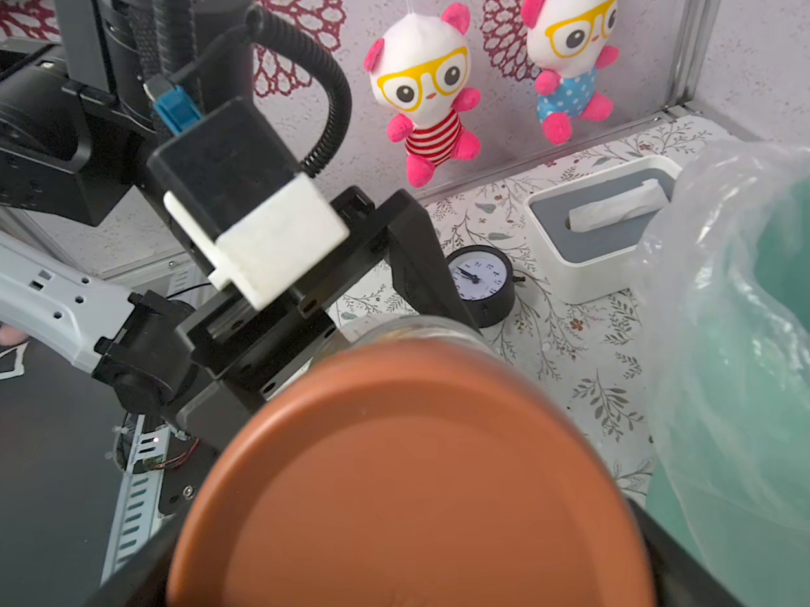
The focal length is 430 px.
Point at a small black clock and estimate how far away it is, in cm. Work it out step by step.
Position in the image: (482, 285)
Endpoints: (471, 245), (502, 321)
Apparent size = √((502 - 471)² + (321 - 245)²) = 82 px
Real size ≈ 9.2 cm
Depth = focal length · real size / apparent size = 430 · 9.2 / 82 = 48.2 cm
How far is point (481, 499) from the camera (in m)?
0.066
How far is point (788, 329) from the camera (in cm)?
12.3
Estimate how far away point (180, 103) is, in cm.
12.4
